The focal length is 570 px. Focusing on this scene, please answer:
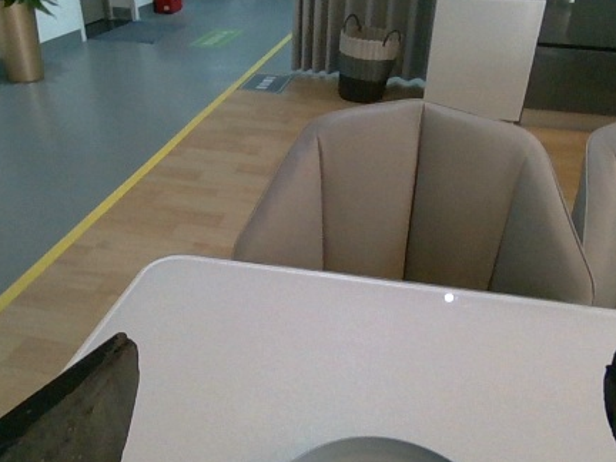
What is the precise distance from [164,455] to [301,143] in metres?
0.464

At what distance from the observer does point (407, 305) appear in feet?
2.300

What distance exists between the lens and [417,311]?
0.692m

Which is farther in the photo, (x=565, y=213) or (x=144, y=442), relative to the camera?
(x=565, y=213)

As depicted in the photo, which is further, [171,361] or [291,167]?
[291,167]

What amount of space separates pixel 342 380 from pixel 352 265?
10.69 inches

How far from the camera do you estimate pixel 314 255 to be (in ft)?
2.687

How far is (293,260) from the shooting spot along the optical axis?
0.800 metres

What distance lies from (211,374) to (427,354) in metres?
0.233

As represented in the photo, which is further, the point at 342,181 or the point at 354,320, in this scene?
the point at 342,181

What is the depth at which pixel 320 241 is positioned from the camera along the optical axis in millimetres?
821

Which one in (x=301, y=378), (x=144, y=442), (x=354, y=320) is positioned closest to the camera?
(x=144, y=442)

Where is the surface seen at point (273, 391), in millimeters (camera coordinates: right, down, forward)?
(-35, 161, 570)

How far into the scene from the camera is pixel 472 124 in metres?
0.783

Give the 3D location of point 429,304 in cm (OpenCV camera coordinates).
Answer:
(15.2, 9.1, 70.4)

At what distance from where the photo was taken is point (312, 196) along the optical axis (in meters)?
0.802

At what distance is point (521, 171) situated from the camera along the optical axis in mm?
762

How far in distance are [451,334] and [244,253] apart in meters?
0.297

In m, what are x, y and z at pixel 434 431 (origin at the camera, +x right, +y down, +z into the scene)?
(0.117, 0.186, 0.521)

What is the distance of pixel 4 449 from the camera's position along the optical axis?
0.227ft

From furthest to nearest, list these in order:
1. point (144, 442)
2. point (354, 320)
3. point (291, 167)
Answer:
point (291, 167)
point (354, 320)
point (144, 442)

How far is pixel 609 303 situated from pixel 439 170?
0.958 ft

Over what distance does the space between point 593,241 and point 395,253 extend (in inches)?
10.49
